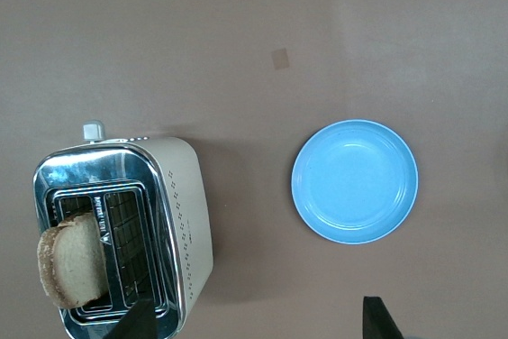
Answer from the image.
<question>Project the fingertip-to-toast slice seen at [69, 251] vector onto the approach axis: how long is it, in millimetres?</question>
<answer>209</answer>
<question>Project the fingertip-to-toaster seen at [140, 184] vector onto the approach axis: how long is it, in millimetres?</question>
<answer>227</answer>
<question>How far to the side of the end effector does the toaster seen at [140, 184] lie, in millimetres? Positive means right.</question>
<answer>-150</answer>
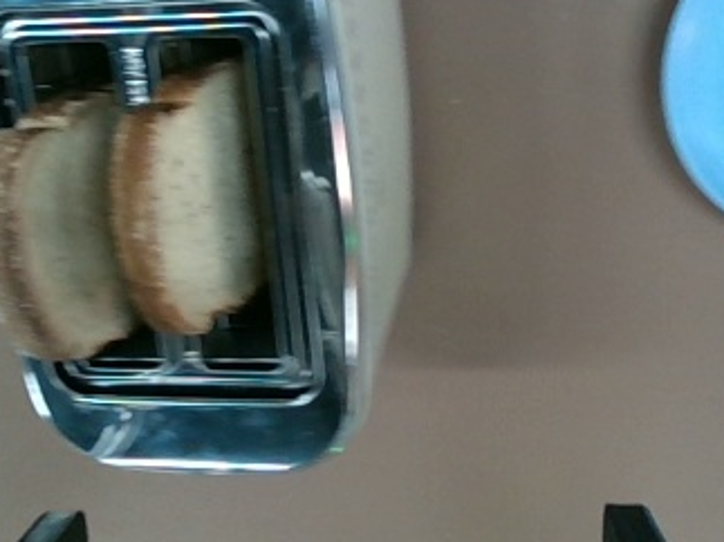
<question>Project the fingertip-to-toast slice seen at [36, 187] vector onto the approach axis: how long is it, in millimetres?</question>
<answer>151</answer>
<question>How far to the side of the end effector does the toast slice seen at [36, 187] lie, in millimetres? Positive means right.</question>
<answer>-122</answer>
